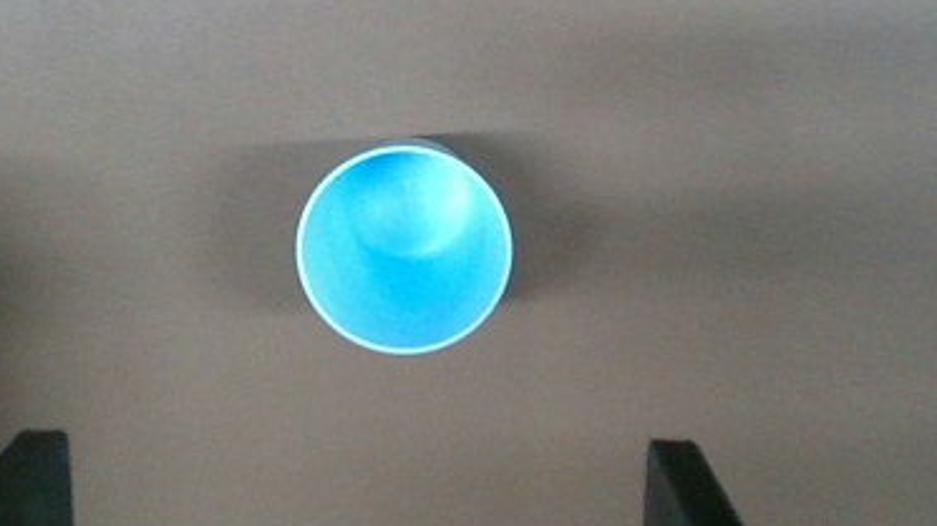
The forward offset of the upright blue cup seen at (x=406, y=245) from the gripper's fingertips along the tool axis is 0.27 meters.
